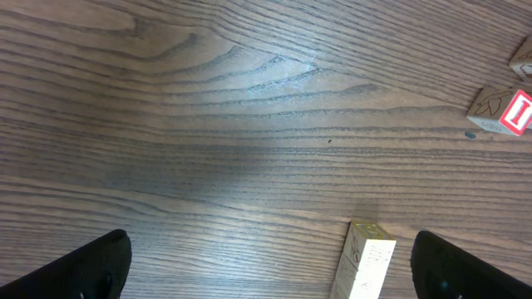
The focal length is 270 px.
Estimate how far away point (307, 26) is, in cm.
19.8
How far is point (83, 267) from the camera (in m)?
0.069
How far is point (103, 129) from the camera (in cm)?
18.7
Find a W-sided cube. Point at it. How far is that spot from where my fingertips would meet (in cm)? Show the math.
Where the fingertips would meet: at (264, 245), depth ≈ 9.5 cm
W-sided cube: at (499, 112), depth ≈ 22.0 cm
Forward = object depth − fingertip depth = 22.0 − 9.5 = 12.5 cm
Right of the fingertips ≈ 19.2 cm
Down from the fingertips ≈ -6.5 cm
Distance = √(forward² + right² + down²) = √(12.5² + 19.2² + (-6.5)²) = 23.8 cm
